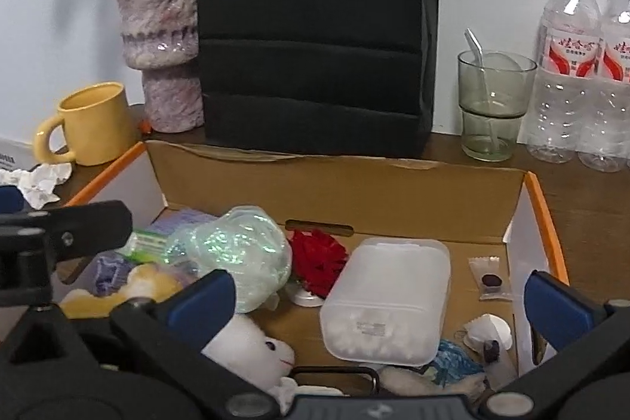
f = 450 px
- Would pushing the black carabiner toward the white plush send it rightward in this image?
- no
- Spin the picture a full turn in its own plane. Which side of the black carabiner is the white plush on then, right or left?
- left
